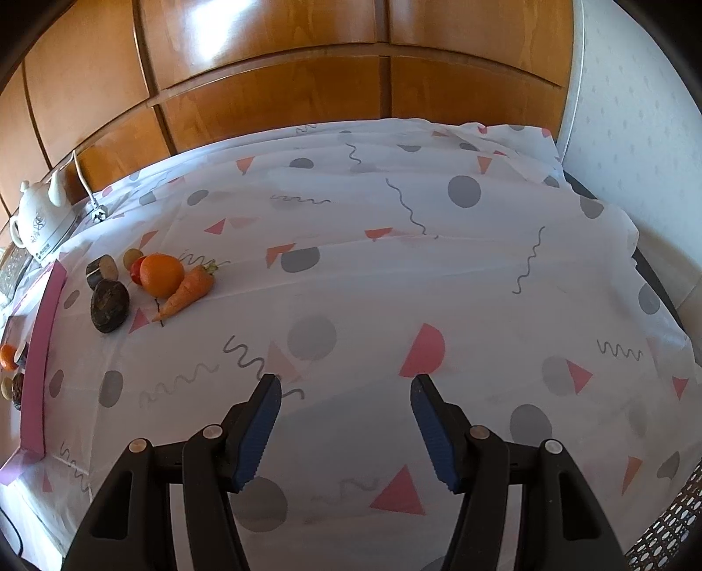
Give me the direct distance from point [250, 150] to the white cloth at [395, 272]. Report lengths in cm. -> 31.9 cm.
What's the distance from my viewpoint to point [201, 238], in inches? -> 9.6 in.
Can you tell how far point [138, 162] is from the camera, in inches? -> 14.1 in.
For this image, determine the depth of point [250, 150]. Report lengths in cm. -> 34.5 cm.
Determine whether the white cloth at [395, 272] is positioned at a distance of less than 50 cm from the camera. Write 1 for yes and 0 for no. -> 1
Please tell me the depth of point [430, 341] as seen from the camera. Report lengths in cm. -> 15.7 cm.
